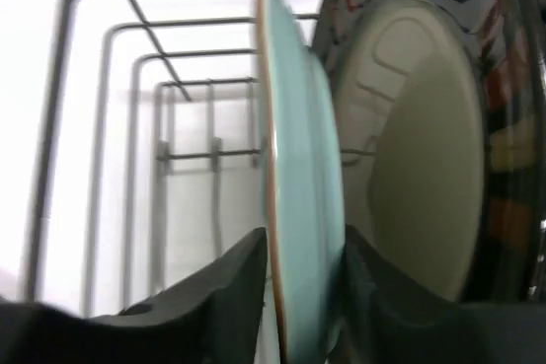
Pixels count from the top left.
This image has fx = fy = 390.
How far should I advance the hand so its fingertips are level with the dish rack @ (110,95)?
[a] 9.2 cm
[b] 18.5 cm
b
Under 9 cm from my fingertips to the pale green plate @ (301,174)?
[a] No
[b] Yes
b
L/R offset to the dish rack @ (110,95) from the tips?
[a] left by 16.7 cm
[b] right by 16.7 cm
a
